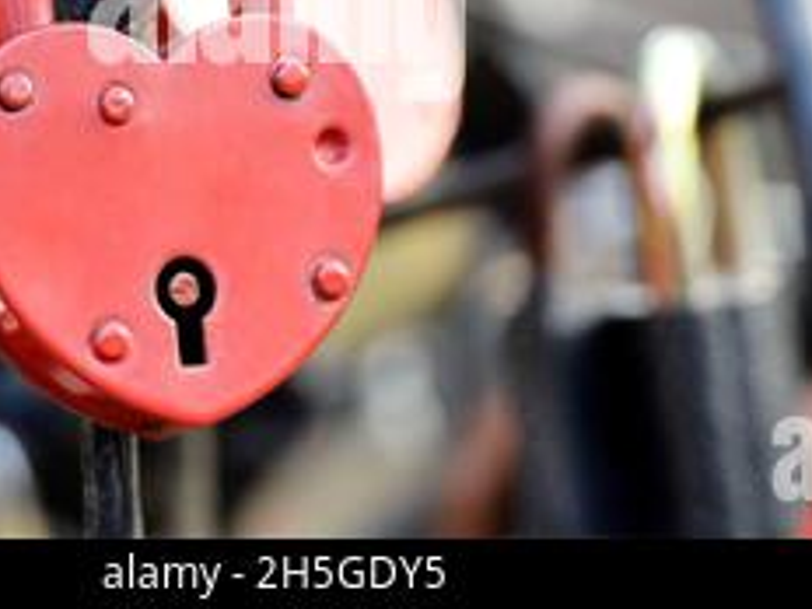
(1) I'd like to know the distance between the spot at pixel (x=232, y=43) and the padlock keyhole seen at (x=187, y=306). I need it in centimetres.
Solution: 3
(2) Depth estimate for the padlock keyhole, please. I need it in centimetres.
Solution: 53
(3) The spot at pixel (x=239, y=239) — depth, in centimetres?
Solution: 53
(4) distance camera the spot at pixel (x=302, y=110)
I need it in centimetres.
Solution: 54
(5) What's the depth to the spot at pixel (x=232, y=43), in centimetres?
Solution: 53
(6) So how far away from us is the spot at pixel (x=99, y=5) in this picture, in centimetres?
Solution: 55
